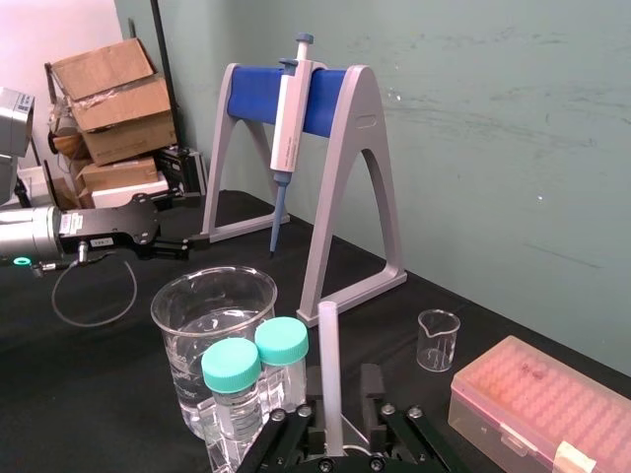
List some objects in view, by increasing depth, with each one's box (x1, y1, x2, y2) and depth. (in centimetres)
1. vial with teal cap: [201, 338, 262, 467]; 22.4 cm
2. vial with teal cap: [254, 317, 309, 412]; 24.1 cm
3. pink pipette tip box: [449, 336, 631, 473]; 28.5 cm
4. small glass beaker: [151, 266, 277, 439]; 34.2 cm
5. small glass beaker: [417, 309, 460, 372]; 38.7 cm
6. pipette: [270, 34, 324, 257]; 40.6 cm
7. blue and white pipette stand: [193, 35, 406, 326]; 49.4 cm
8. brown cardboard box: [52, 39, 176, 166]; 157.6 cm
9. brown cardboard box: [79, 157, 159, 192]; 166.8 cm

